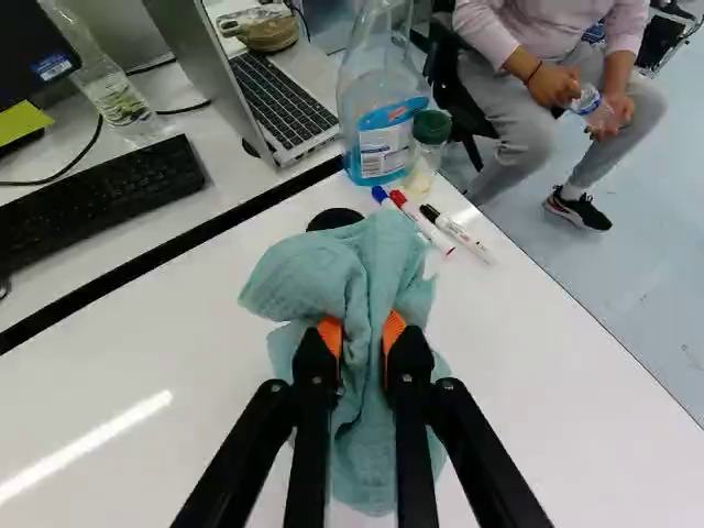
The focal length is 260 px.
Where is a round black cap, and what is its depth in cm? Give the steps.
Location: (332, 218)
Edge pixels: (310, 221), (360, 214)
Span in pixels = sqrt((360 - 310)^2 + (221 - 214)^2) = 50 px
Real span: about 7.2 cm
Depth = focal length * real span / span in pixels = 260 * 7.2 / 50 = 37.4 cm
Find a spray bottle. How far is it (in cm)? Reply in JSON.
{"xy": [382, 125], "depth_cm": 30.6}
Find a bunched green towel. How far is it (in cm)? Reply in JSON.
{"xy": [363, 270], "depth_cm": 13.3}
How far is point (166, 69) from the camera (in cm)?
51.4
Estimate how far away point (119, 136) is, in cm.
43.7
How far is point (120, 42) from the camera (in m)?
0.475
